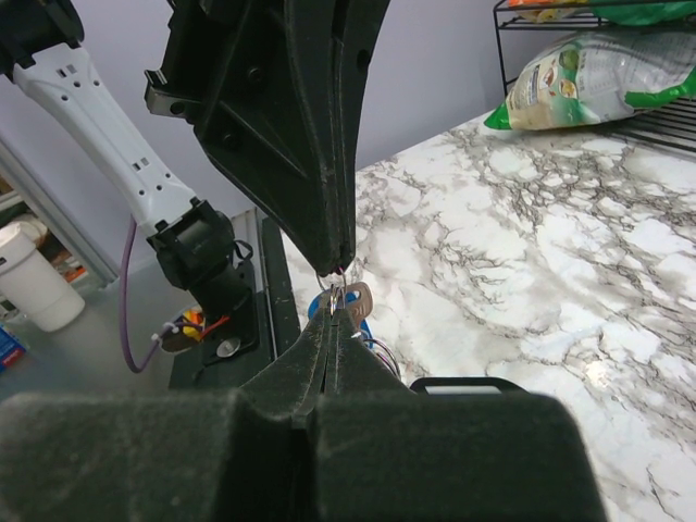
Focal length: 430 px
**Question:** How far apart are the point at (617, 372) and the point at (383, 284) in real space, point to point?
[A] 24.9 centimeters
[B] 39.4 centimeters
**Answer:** A

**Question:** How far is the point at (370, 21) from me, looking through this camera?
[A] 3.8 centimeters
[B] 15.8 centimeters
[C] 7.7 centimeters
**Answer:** B

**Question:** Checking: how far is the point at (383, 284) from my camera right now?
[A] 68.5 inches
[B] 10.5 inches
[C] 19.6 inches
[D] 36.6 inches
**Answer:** C

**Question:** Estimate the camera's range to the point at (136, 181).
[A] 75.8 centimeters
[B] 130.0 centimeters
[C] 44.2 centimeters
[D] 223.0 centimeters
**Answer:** C

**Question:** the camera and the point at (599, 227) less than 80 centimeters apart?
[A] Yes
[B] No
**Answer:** A

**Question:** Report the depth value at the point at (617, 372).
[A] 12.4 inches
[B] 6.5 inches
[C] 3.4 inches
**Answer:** A

